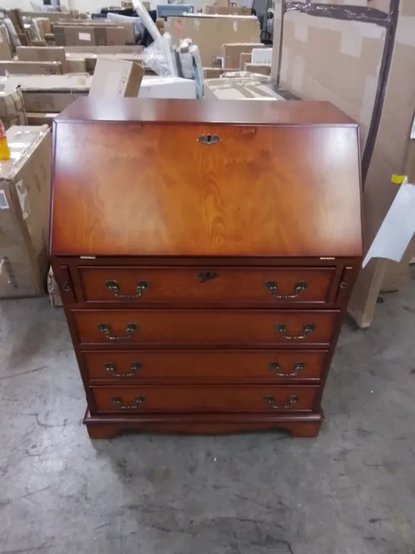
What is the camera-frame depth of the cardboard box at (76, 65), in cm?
362.7
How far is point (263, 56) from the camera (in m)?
3.469
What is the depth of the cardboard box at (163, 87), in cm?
220.9
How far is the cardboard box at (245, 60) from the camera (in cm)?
372.5
